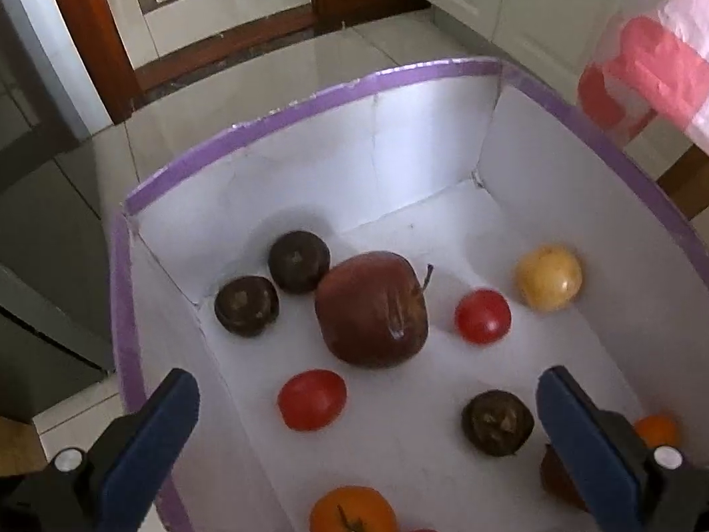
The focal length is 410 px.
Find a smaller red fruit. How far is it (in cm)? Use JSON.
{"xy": [483, 316], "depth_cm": 24.4}
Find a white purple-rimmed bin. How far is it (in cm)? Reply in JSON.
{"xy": [457, 165], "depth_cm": 30.0}
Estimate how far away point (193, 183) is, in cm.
19.3
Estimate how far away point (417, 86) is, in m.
0.226
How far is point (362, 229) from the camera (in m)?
0.296
